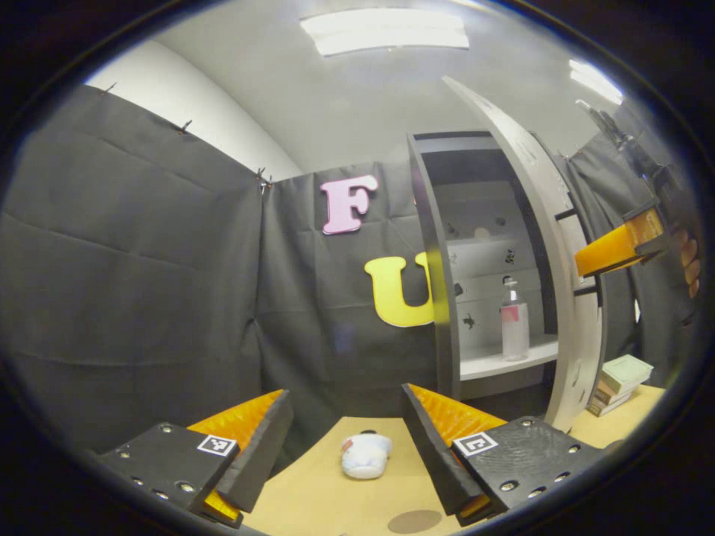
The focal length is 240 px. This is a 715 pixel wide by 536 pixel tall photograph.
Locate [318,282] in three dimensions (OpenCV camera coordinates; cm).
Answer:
(-17.4, 7.4, 104.9)

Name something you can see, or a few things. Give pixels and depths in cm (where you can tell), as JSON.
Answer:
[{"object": "bottle", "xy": [515, 320], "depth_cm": 42.2}, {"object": "pale wooden tabletop", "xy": [325, 499]}, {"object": "flat ceiling light panel", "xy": [384, 31]}]

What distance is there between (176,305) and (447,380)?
33.96 inches

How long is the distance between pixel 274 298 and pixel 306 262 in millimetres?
245

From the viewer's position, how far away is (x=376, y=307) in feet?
3.129

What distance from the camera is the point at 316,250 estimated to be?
3.630 ft

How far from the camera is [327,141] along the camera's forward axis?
2438mm

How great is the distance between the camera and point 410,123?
213.1 cm

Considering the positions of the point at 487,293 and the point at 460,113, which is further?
the point at 460,113

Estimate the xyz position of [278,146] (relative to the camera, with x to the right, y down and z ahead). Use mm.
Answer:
(-917, -1644, 2368)

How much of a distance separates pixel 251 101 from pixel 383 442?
9.437 ft

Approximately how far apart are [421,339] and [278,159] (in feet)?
8.191

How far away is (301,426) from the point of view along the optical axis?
34.09 inches

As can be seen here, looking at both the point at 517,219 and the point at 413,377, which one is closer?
the point at 517,219

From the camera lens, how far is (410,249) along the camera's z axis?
40.03 inches

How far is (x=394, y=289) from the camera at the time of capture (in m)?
0.957

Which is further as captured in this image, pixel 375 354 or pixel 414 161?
pixel 375 354

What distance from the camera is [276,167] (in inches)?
89.12
